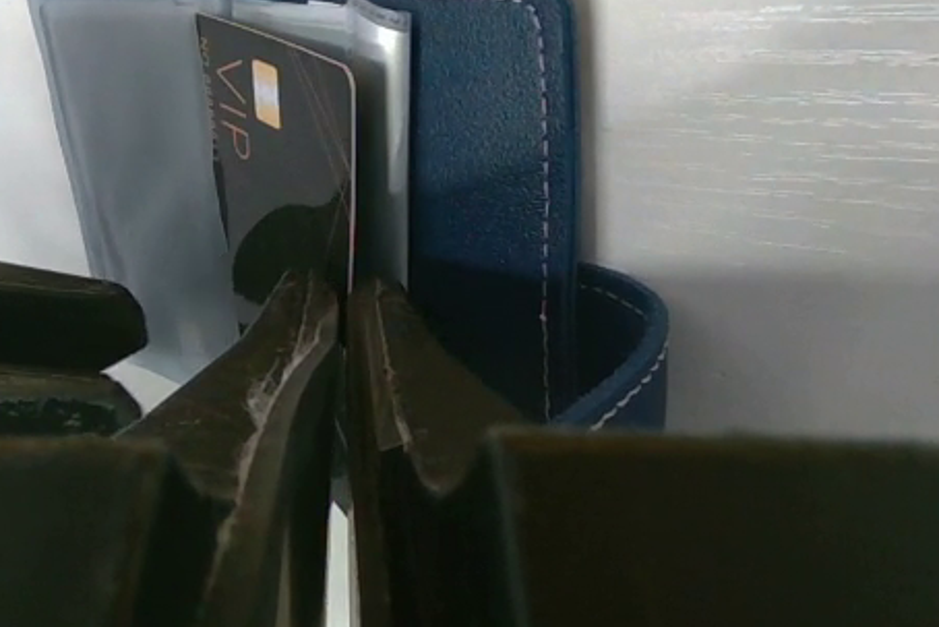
After a pan to centre the black card at pixel (278, 85) that stops halfway, on which side of centre does the black card at pixel (278, 85) remain, right or left?

Left.

Facing the lens head-on, would the black card at pixel (278, 85) be off to your left or right?

Right.

